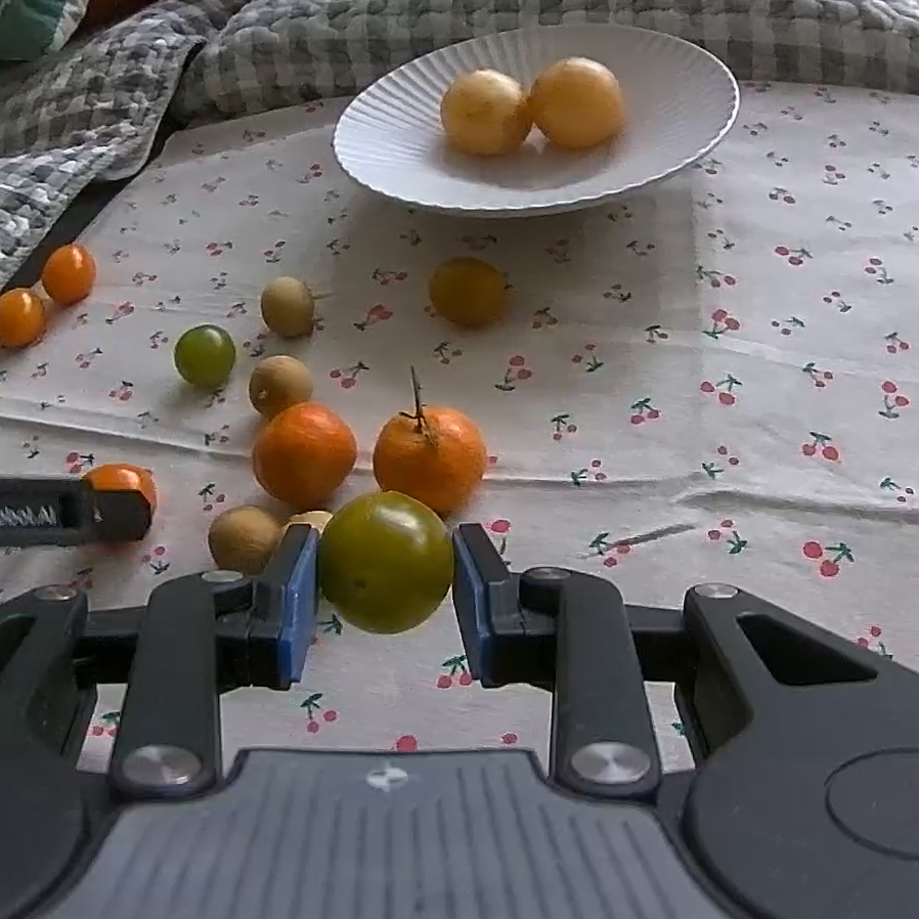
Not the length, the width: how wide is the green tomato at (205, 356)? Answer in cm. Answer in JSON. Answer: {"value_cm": 2.8}
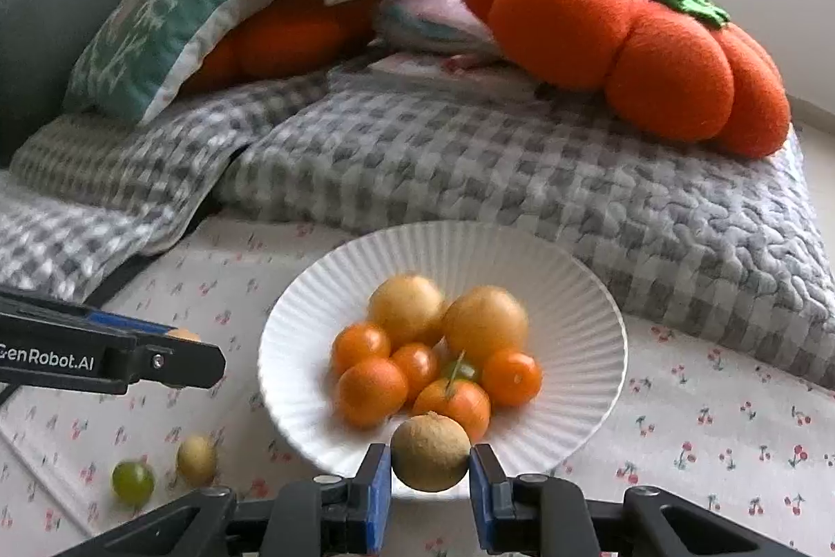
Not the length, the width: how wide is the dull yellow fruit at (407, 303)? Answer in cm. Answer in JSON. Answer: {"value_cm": 4.6}
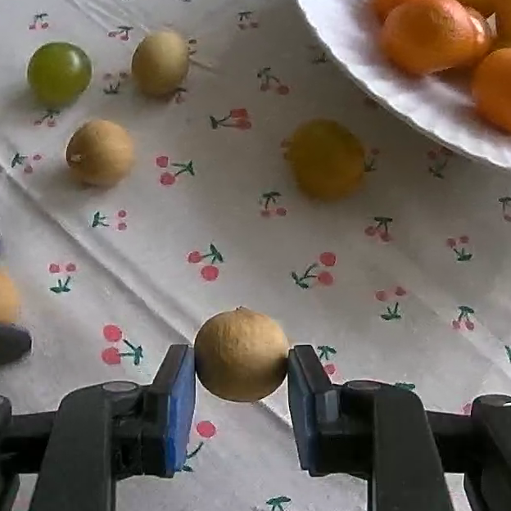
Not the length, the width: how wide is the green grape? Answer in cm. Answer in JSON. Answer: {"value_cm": 2.7}
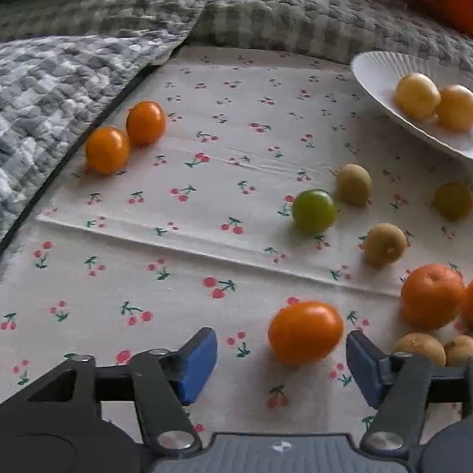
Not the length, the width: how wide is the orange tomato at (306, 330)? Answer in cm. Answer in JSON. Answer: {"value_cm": 3.5}
